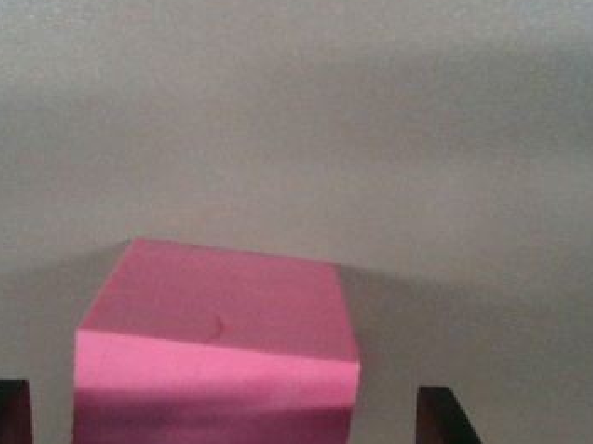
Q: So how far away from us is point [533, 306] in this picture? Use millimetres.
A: approx. 200 millimetres
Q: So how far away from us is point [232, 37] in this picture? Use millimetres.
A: approx. 174 millimetres
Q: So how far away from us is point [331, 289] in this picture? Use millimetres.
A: approx. 175 millimetres
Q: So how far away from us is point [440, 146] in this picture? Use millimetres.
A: approx. 184 millimetres
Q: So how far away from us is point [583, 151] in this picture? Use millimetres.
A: approx. 186 millimetres
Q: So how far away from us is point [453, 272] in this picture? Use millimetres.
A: approx. 196 millimetres
